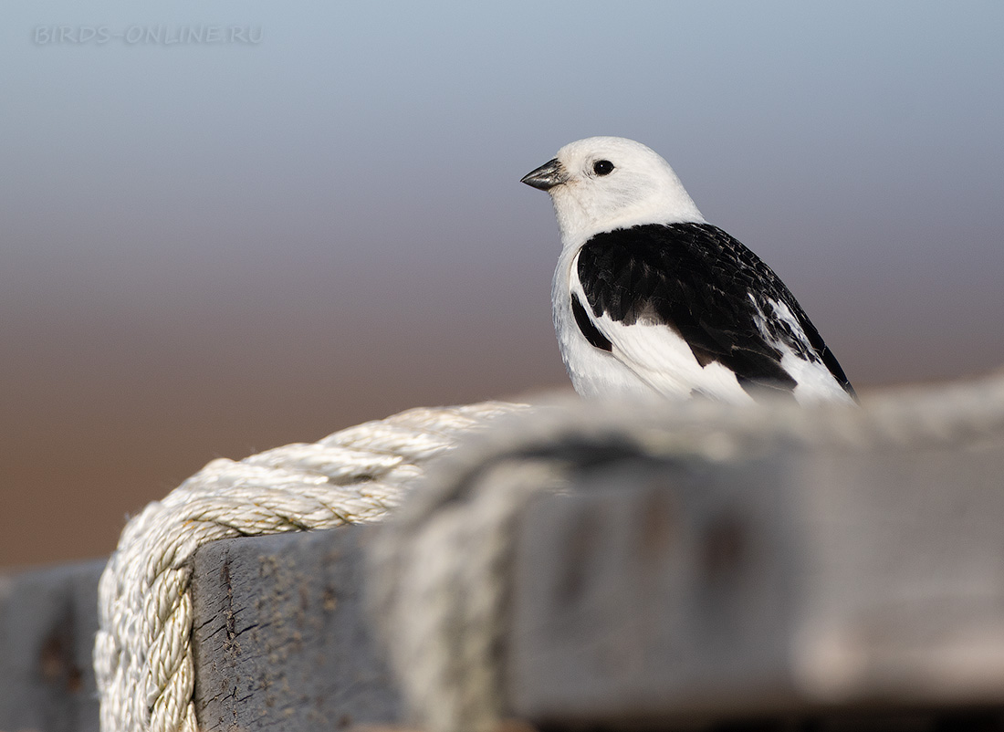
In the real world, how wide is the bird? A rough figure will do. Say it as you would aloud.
Two inches

